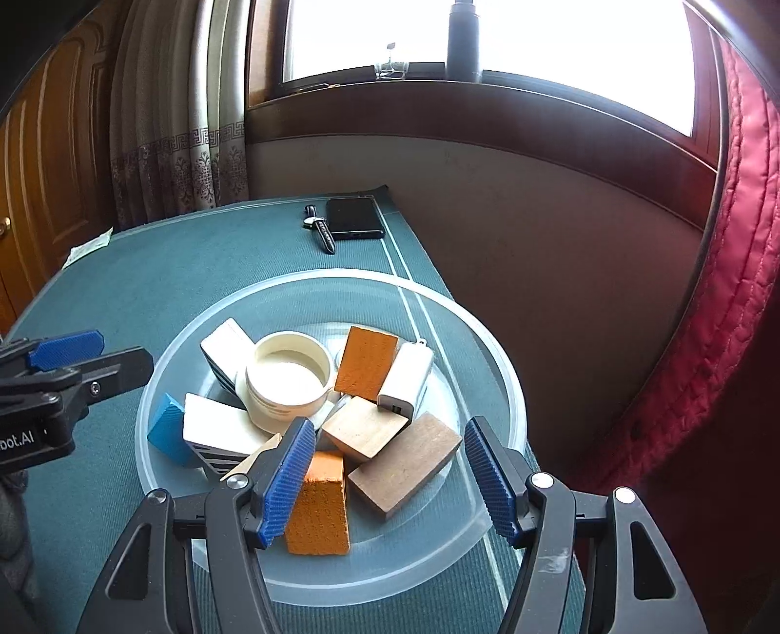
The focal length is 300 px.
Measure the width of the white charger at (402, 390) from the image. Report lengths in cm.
roughly 2.1 cm
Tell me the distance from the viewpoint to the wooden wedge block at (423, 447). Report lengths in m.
roughly 0.147 m
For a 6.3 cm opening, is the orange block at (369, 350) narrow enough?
yes
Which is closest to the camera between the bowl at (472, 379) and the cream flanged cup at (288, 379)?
the cream flanged cup
